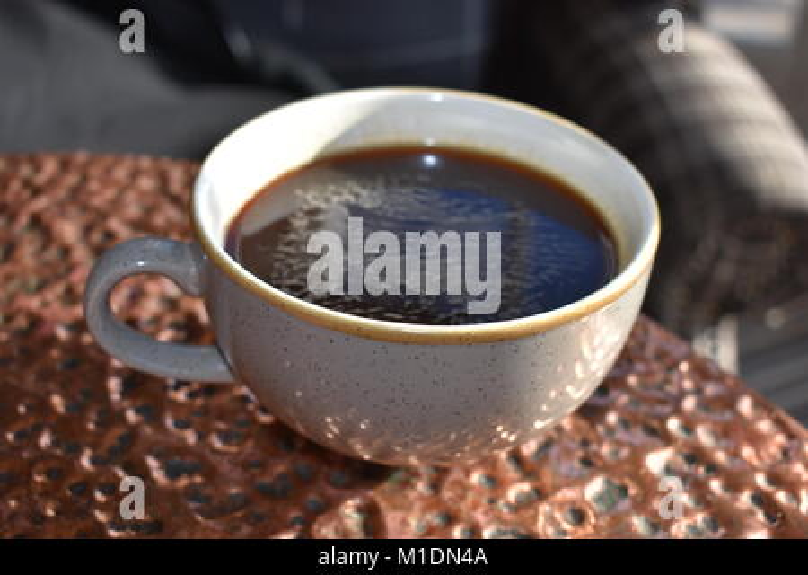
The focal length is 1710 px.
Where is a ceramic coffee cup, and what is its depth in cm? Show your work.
Pixel: (365, 353)
Edge pixels: (85, 299), (645, 283)
Apparent size = sqrt((645 - 85)^2 + (299 - 283)^2) = 560 px
Real size ≈ 13.0 cm
Depth = focal length * real size / apparent size = 1710 * 13.0 / 560 = 39.7 cm
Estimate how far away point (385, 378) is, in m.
0.379
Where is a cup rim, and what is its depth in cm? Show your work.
Pixel: (428, 327)
Edge pixels: (202, 248), (654, 252)
Apparent size = sqrt((654 - 202)^2 + (252 - 248)^2) = 452 px
Real size ≈ 9.9 cm
Depth = focal length * real size / apparent size = 1710 * 9.9 / 452 = 37.5 cm
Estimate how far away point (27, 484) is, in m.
0.419
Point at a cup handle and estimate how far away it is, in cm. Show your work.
Pixel: (133, 340)
Edge pixels: (117, 245), (187, 378)
Apparent size = sqrt((187 - 117)^2 + (378 - 245)^2) = 150 px
Real size ≈ 3.7 cm
Depth = focal length * real size / apparent size = 1710 * 3.7 / 150 = 42.2 cm
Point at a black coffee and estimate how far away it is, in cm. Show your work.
Pixel: (417, 207)
Edge pixels: (230, 225), (611, 247)
Apparent size = sqrt((611 - 230)^2 + (247 - 225)^2) = 382 px
Real size ≈ 9.8 cm
Depth = focal length * real size / apparent size = 1710 * 9.8 / 382 = 43.9 cm
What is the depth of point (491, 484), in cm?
42.8
